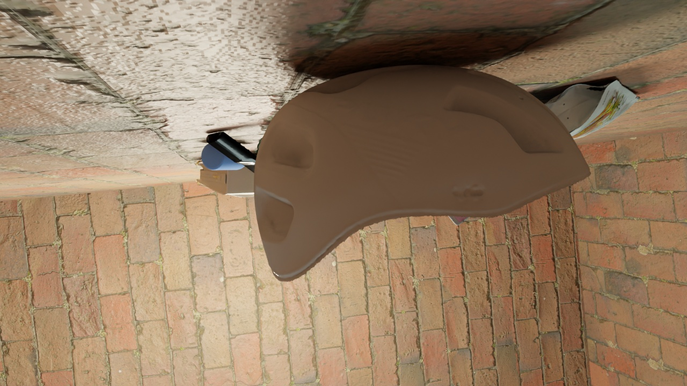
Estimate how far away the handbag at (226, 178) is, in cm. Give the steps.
Opposite edges: (198, 179), (253, 185)
Real span ≈ 14.1 cm
Span in pixels = √((253 - 198)² + (185 - 179)²) = 55 px
Focal length ≈ 490 px
Distance = focal length × real span / span in pixels = 490 × 14.1 / 55 = 125.6 cm
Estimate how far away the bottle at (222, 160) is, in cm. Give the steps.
Opposite edges: (204, 146), (240, 169)
Real span ≈ 7.9 cm
Span in pixels = √((240 - 204)² + (169 - 146)²) = 43 px
Distance = focal length × real span / span in pixels = 490 × 7.9 / 43 = 90.0 cm
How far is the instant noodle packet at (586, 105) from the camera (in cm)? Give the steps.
Opposite edges: (562, 123), (621, 83)
Real span ≈ 10.6 cm
Span in pixels = √((621 - 562)² + (123 - 83)²) = 71 px
Distance = focal length × real span / span in pixels = 490 × 10.6 / 71 = 73.2 cm
